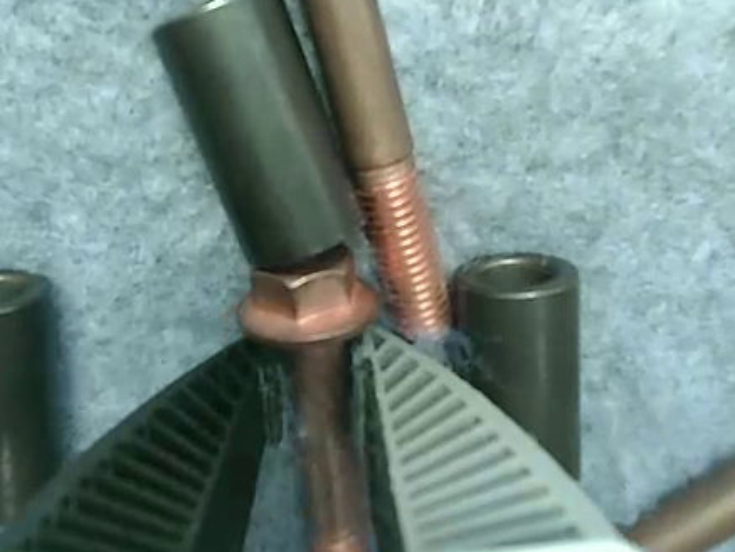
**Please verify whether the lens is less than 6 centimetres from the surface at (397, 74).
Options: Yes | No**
No

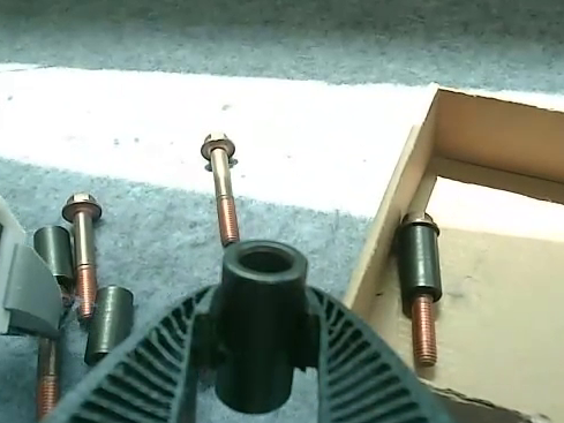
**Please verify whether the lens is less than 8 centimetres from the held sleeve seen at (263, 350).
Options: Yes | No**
No

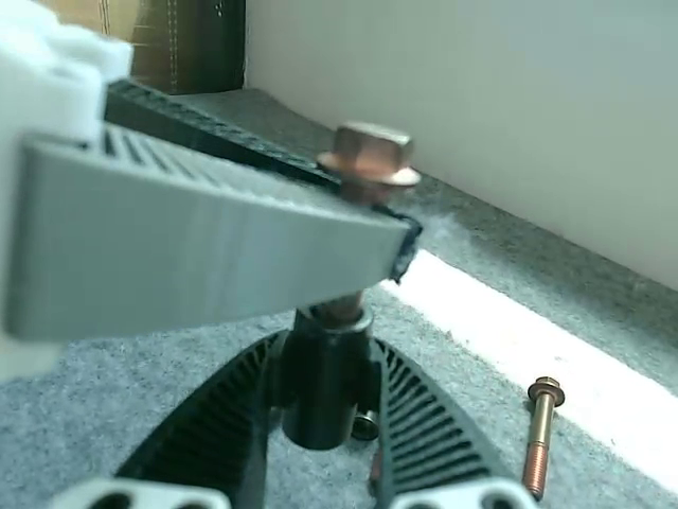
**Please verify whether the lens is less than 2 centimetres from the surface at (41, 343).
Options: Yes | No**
No

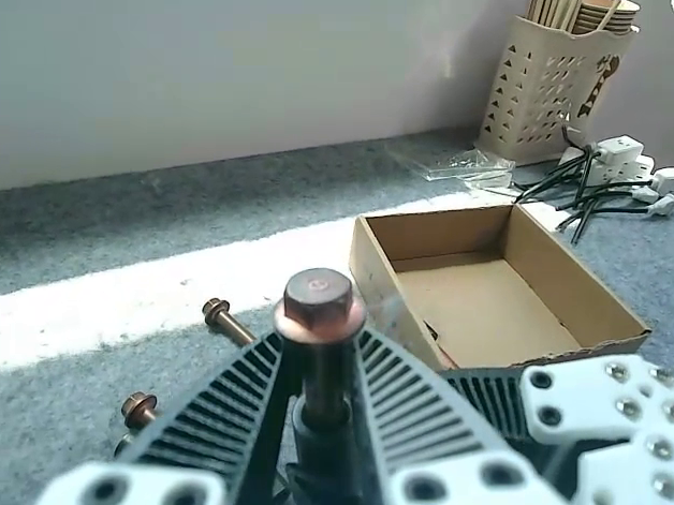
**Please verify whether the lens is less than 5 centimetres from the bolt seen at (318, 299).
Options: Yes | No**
No

